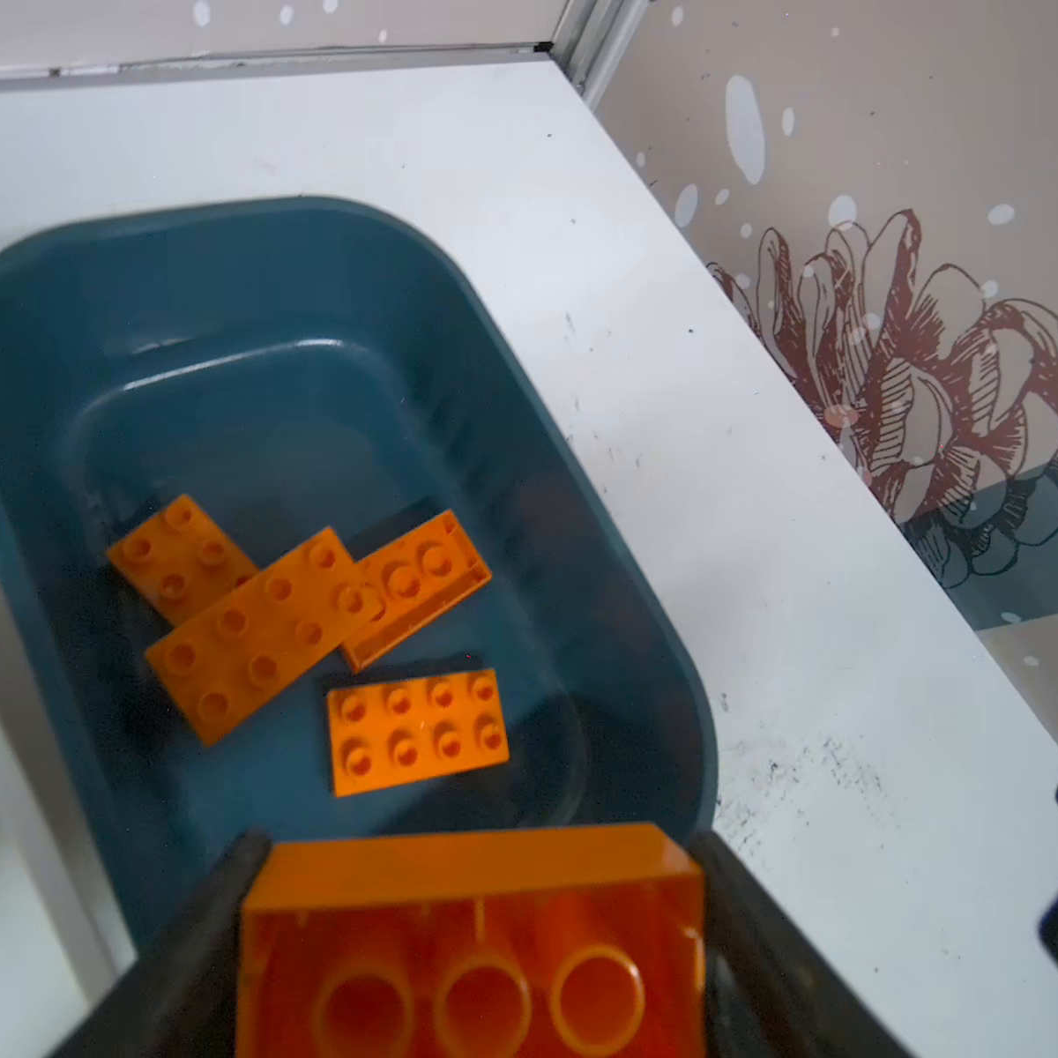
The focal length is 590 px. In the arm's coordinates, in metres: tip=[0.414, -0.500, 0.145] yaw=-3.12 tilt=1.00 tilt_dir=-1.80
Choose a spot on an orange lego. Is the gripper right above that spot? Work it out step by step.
Orange lego: at (470, 916)
Spot straight below the gripper: (474, 853)
Gap right in the picture ≈ -0.007 m
Gap up in the picture ≈ -0.006 m
Picture right, in the arm's axes = (cos(yaw), sin(yaw)) = (cos(-3.12), sin(-3.12)) = (-1.000, -0.022)
Picture up, in the arm's axes = (-sin(yaw), cos(yaw)) = (0.022, -1.000)
Move = gap right × picture right + gap up × picture up = -0.007 × (-1.000, -0.022) + (-0.006) × (0.022, -1.000) = (0.007, 0.006) m
Target = tip + move = (0.414, -0.500) + (0.007, 0.006) = (0.421, -0.494) m
Distance to move = √(0.007² + 0.006²) = 0.009 m
Lined up (within 0.02 m)? 0.009 < 0.02, so yes
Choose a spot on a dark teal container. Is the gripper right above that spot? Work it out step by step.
Dark teal container: at (42, 301)
Spot straight below the gripper: (474, 853)
Gap right in the picture ≈ -0.112 m
Gap up in the picture ≈ 0.136 m
Picture right, in the arm's axes = (cos(yaw), sin(yaw)) = (cos(-3.12), sin(-3.12)) = (-1.000, -0.022)
Picture up, in the arm's axes = (-sin(yaw), cos(yaw)) = (0.022, -1.000)
Move = gap right × picture right + gap up × picture up = -0.112 × (-1.000, -0.022) + 0.136 × (0.022, -1.000) = (0.115, -0.134) m
Target = tip + move = (0.414, -0.500) + (0.115, -0.134) = (0.529, -0.634) m
Distance to move = √(0.115² + (-0.134)²) = 0.177 m
Lined up (within 0.02 m)? 0.177 ≥ 0.02, so no
